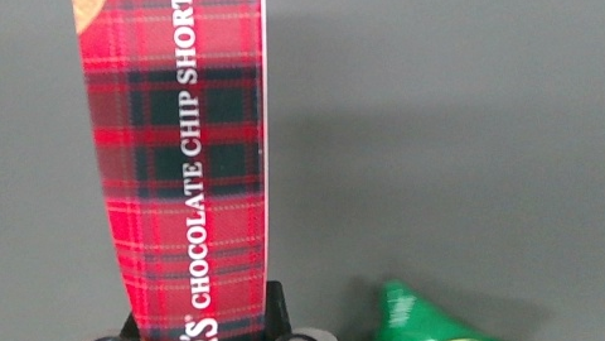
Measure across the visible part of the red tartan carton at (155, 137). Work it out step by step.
Actual size ≈ 4.1 cm
Opposite edges: (93, 140), (265, 133)
Size in the image = √((265 − 93)² + (140 − 133)²) = 172 px
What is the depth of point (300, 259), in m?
0.40
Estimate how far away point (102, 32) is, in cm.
10.7
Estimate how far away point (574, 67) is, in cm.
35.2
